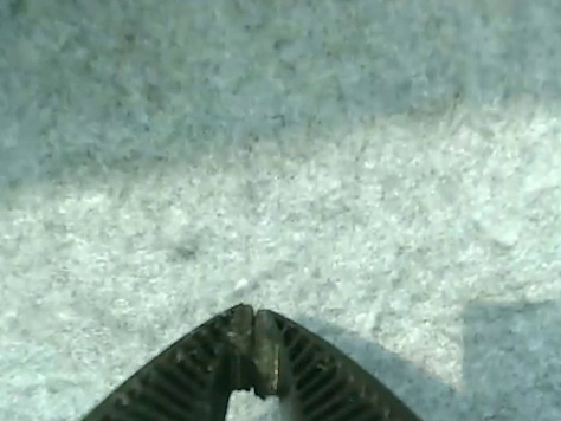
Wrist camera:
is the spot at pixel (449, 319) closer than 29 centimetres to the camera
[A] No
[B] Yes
B

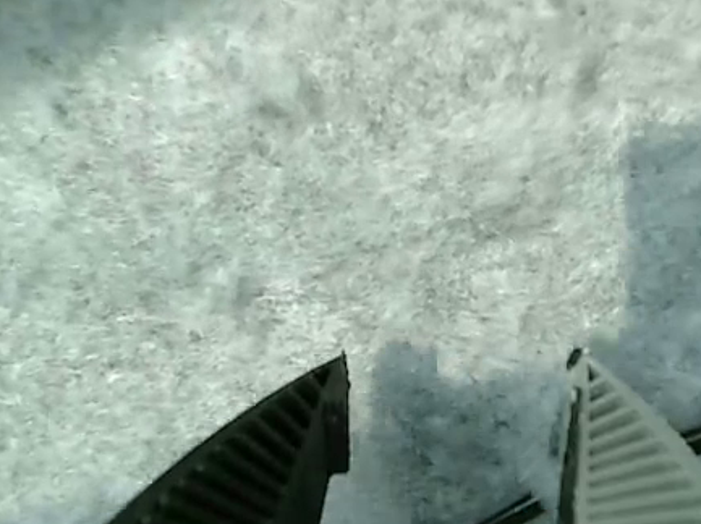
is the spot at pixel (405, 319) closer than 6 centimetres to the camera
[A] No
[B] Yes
A

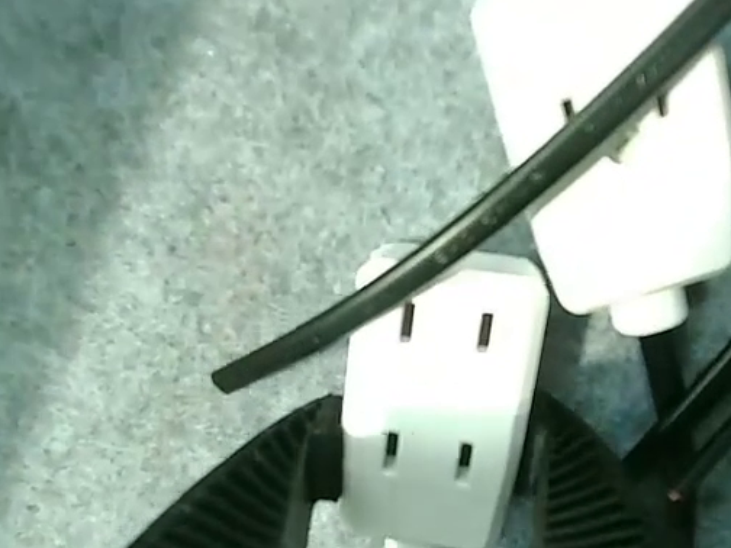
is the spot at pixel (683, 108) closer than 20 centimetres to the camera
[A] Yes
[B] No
A

